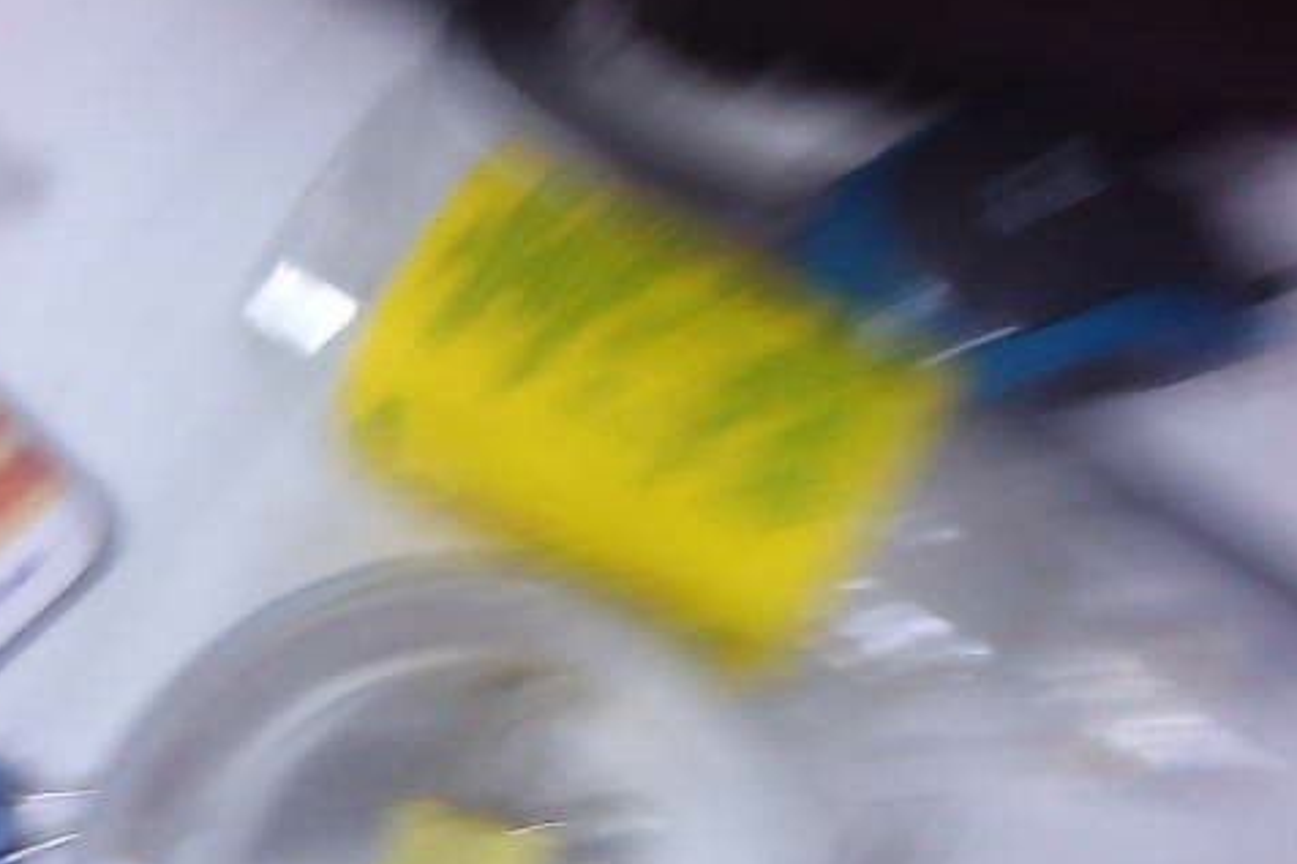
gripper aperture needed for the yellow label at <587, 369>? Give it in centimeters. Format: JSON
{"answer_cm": 5.7}
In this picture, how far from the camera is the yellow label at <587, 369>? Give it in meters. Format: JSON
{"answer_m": 0.185}
